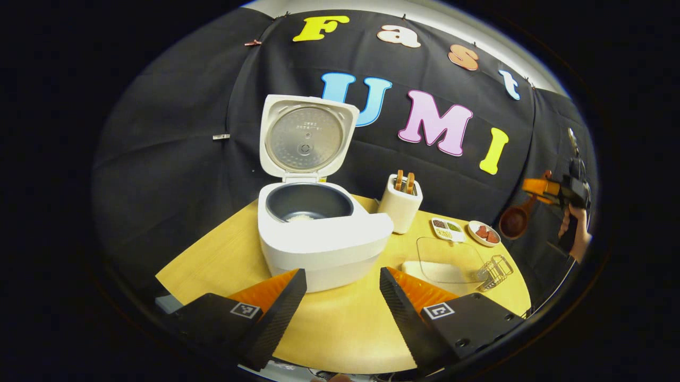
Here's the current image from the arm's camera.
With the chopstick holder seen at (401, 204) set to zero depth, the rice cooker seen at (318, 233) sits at -26.7 centimetres.
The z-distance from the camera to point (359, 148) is 72.4 centimetres.
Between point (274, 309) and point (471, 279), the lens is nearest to point (274, 309).
